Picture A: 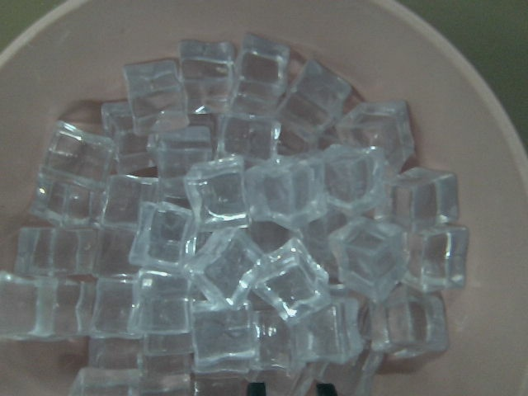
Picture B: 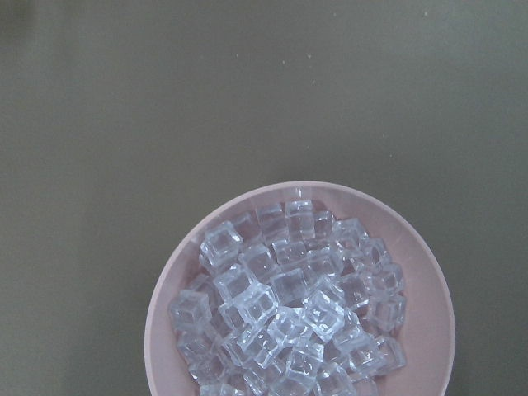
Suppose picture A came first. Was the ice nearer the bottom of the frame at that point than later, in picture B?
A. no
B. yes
A. no
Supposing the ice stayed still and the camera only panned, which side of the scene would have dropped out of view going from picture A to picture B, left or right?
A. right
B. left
A. right
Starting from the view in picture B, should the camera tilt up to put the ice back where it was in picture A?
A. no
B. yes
A. no
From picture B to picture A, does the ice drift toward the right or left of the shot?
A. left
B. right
A. left
